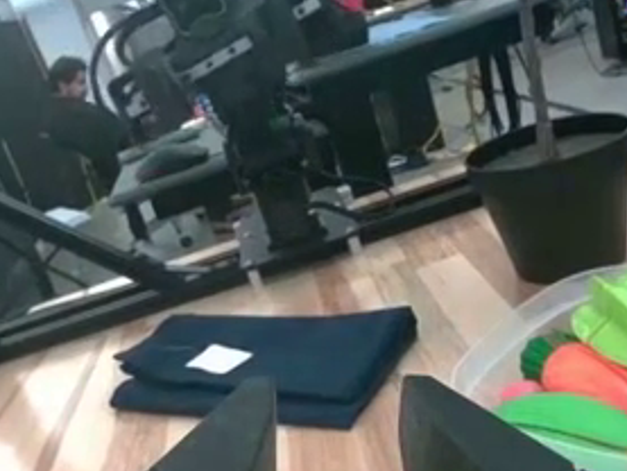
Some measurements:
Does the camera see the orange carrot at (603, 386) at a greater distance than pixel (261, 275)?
Nope.
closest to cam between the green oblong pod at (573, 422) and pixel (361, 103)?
The green oblong pod at (573, 422).
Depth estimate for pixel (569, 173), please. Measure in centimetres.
Roughly 50.7 centimetres.
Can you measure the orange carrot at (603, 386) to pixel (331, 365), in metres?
Roughly 0.202 metres.
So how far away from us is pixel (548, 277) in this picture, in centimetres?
Roughly 55.5 centimetres.
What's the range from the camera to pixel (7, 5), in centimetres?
Roughly 444.5 centimetres.
